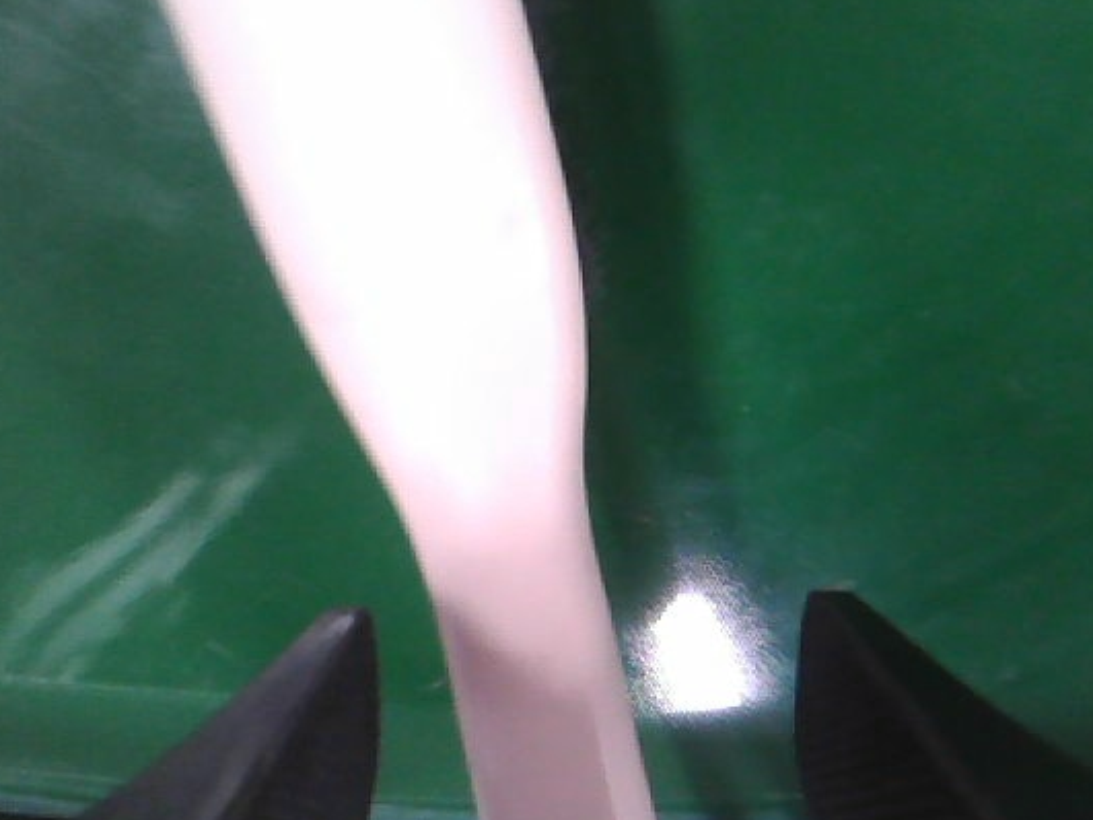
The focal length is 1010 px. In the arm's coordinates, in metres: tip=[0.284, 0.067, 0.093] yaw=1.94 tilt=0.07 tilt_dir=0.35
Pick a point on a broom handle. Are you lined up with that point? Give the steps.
Broom handle: at (437, 330)
Going straight down, the gripper lands at: (580, 543)
Gap right in the picture ≈ -0.017 m
Gap up in the picture ≈ 0.038 m
Picture right, in the arm's axes = (cos(yaw), sin(yaw)) = (cos(1.94), sin(1.94)) = (-0.361, 0.933)
Picture up, in the arm's axes = (-sin(yaw), cos(yaw)) = (-0.933, -0.361)
Move = gap right × picture right + gap up × picture up = -0.017 × (-0.361, 0.933) + 0.038 × (-0.933, -0.361) = (-0.029, -0.030) m
Goal = tip + move = (0.284, 0.067) + (-0.029, -0.030) = (0.255, 0.037) m
Length of the move = √((-0.029)² + (-0.030)²) = 0.042 m
Lined up (within 0.02 m)? 0.042 ≥ 0.02, so no
